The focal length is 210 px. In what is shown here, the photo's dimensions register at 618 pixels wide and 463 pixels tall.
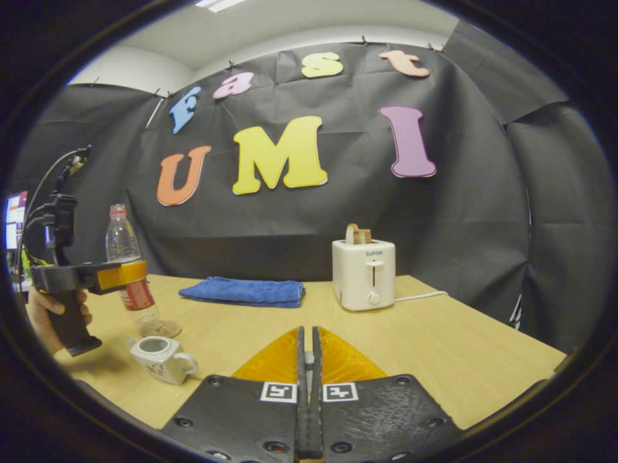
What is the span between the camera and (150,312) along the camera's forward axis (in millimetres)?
260

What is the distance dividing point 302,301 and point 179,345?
0.382 metres

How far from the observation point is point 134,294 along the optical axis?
0.239 metres

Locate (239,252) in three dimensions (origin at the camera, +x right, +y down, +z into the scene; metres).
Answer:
(-0.262, 0.086, 0.771)

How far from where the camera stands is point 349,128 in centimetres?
67.2

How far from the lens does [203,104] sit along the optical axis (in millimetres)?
863

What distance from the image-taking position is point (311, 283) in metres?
0.720

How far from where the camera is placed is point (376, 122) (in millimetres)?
639

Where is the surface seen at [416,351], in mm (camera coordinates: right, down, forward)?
(165, 200, 241)

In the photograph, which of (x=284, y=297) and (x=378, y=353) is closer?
(x=378, y=353)

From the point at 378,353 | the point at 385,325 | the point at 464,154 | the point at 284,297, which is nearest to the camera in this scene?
the point at 378,353

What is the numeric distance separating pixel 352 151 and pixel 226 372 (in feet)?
2.436

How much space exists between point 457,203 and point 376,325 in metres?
0.552

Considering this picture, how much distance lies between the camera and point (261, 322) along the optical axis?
0.400 metres

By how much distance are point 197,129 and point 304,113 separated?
55.6 centimetres

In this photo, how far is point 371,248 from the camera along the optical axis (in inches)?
16.93

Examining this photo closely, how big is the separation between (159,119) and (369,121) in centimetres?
115.7

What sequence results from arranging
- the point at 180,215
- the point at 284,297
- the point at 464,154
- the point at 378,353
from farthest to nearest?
1. the point at 180,215
2. the point at 464,154
3. the point at 284,297
4. the point at 378,353

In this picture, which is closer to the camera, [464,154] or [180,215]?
[464,154]

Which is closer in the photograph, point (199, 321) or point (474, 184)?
point (199, 321)

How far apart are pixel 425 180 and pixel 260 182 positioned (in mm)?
582

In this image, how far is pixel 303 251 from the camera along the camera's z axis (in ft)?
2.375

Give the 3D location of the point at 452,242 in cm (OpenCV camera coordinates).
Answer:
(49.5, 2.8, 60.9)
